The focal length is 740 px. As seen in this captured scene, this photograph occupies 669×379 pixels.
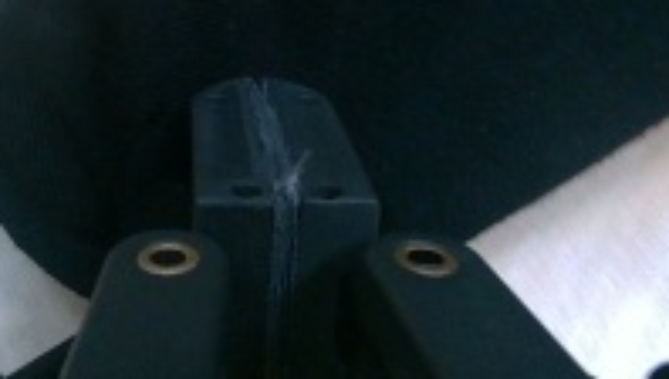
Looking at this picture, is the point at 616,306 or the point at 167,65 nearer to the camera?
the point at 167,65

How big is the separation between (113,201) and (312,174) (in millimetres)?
27

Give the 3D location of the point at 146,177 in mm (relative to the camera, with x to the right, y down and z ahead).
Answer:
(-24, -1, 91)

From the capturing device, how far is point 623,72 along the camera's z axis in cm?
11.3

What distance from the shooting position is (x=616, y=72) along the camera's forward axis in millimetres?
112

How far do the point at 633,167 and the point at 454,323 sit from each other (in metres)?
0.06

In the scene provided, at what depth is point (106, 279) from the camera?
67 millimetres

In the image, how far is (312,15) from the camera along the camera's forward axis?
10.9 cm

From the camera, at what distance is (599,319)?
4.64 inches

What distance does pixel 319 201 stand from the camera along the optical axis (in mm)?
76

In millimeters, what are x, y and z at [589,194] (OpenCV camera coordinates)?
(36, 0, 117)

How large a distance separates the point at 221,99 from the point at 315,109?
12 millimetres

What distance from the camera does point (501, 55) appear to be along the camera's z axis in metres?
0.11

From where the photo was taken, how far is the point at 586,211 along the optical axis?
4.73 inches

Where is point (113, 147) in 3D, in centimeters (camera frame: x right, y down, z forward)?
(-2.9, -0.5, 9.2)

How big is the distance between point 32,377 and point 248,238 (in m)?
0.03

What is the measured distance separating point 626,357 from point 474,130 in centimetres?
4.0

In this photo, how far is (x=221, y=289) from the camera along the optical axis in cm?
6.7

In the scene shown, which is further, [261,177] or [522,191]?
[522,191]

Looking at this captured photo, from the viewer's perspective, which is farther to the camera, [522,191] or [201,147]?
[522,191]

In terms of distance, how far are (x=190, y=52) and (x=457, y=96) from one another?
37 millimetres
